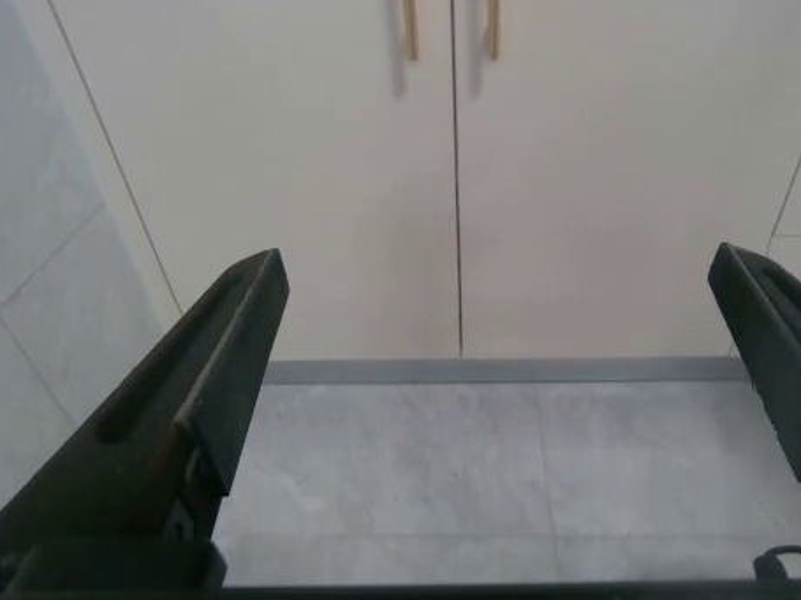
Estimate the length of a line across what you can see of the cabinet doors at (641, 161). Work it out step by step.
True size ~ 40.3 cm
Endpoints: (460, 161), (796, 161)
Size in the image = 796 - 460 = 336 px
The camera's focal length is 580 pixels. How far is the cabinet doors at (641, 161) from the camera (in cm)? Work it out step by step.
Depth = focal length * true size / size in the image = 580 * 40.3 / 336 = 69.6 cm
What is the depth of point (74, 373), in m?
0.67
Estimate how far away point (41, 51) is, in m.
0.61
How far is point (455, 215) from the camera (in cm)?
73.8
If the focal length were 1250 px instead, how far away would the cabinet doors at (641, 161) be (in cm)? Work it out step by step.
Depth = focal length * true size / size in the image = 1250 * 40.3 / 336 = 149.9 cm
